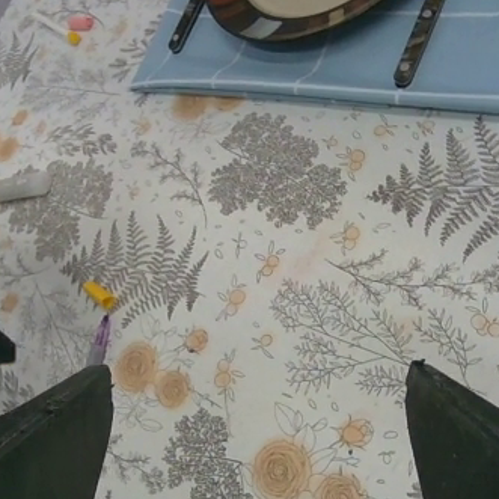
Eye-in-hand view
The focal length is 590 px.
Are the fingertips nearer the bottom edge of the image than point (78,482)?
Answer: No.
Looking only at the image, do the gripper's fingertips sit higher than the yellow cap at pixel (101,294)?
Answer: No.
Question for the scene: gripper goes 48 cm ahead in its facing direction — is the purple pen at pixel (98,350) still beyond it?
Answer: No.
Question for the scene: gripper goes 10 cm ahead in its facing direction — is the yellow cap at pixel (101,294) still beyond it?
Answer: Yes.
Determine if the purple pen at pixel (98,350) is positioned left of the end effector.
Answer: Yes.
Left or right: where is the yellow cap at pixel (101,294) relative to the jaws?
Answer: Left!
